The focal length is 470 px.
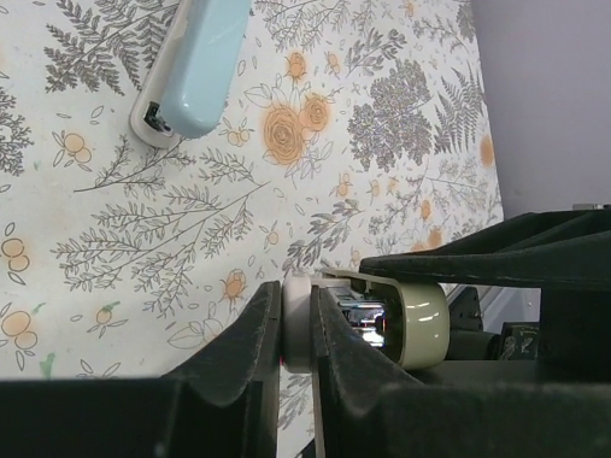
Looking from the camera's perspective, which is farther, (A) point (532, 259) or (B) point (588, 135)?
(B) point (588, 135)

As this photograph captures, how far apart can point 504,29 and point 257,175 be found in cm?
45.5

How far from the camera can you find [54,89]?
23.7cm

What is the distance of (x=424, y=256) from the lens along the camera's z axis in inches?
5.60

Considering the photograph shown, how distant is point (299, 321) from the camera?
12.7 centimetres

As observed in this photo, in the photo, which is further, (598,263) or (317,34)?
(317,34)

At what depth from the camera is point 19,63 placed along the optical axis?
0.23m

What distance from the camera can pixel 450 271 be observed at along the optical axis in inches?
5.27

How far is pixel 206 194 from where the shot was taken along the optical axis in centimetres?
30.4

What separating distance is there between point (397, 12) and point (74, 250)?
14.78 inches

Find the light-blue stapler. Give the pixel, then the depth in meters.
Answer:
(197,54), 0.245 meters

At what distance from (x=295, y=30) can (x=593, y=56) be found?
403 millimetres

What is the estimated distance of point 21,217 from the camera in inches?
8.89

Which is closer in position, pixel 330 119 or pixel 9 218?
pixel 9 218

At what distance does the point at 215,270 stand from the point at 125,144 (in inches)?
3.79

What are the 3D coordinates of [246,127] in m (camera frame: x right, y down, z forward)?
(-0.041, -0.070, 0.328)

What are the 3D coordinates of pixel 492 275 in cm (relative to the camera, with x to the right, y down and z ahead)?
(5.2, 1.3, 13.1)

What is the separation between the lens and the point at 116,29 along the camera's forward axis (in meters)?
0.26
